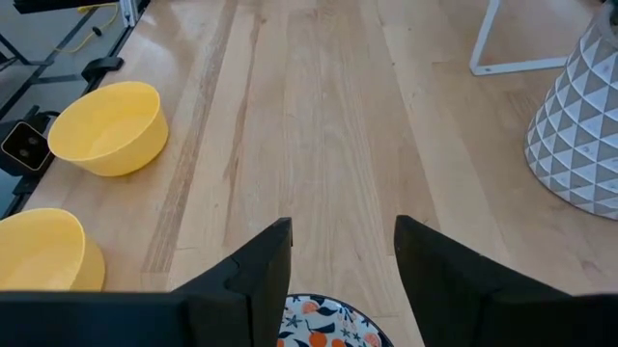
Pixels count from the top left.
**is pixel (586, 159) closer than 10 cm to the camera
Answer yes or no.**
No

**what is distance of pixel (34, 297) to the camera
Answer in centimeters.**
3.5 cm

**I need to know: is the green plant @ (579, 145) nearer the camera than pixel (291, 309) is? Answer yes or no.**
No

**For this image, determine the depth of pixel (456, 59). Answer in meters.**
0.394 m

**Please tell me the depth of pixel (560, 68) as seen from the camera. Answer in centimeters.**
36.3 cm

